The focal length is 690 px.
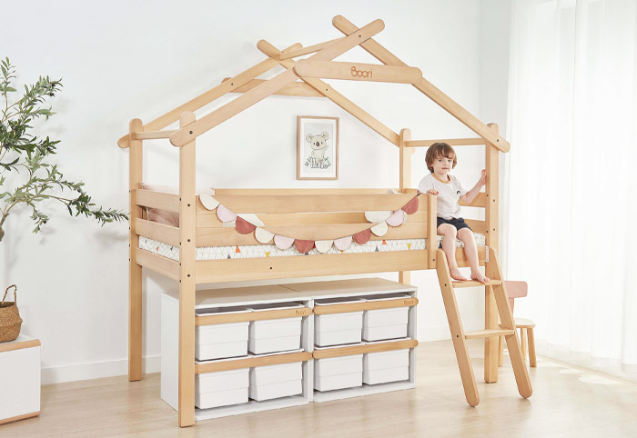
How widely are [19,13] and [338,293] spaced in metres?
2.23

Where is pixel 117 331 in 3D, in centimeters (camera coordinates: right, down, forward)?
(-116, 65, 401)

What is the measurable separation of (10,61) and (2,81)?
0.13m

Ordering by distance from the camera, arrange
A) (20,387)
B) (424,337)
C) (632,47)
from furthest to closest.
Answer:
(424,337), (632,47), (20,387)

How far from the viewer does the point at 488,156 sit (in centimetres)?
384

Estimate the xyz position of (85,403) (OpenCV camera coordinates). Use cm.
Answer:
(-116, 93, 347)

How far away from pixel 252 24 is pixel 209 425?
239 cm

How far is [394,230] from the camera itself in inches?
141

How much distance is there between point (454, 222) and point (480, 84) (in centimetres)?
166

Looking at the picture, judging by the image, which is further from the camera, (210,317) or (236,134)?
(236,134)

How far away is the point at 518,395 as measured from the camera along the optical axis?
364 centimetres

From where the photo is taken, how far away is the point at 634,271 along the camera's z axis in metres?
3.82

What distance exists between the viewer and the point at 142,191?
12.2ft

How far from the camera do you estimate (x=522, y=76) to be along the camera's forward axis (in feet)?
15.0

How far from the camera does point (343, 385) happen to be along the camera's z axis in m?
3.59

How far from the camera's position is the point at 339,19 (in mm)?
3377

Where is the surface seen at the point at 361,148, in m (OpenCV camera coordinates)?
(0.29, -0.47, 4.66)

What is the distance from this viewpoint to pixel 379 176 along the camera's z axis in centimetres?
472

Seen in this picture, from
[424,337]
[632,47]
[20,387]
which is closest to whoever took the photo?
[20,387]

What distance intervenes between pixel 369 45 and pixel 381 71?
19 cm

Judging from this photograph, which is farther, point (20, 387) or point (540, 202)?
point (540, 202)

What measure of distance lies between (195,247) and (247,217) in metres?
0.29

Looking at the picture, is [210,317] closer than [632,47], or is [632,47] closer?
[210,317]
